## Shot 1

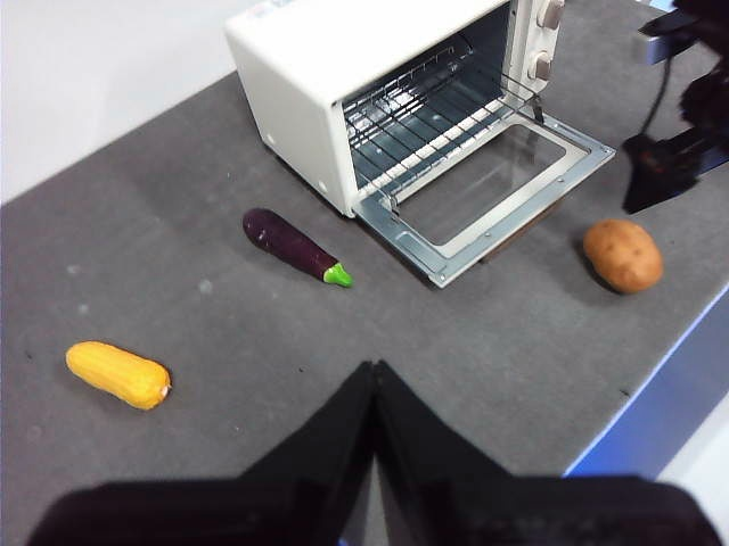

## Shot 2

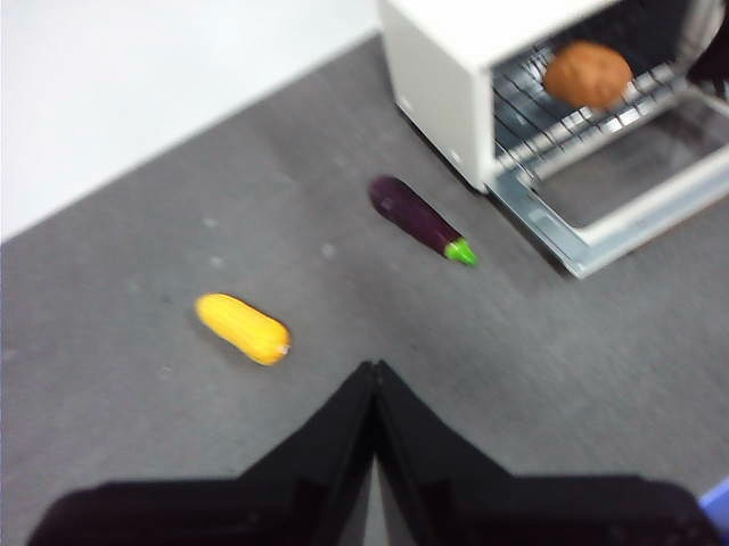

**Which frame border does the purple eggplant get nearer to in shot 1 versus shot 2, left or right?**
left

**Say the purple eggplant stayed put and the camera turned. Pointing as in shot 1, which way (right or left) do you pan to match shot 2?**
left

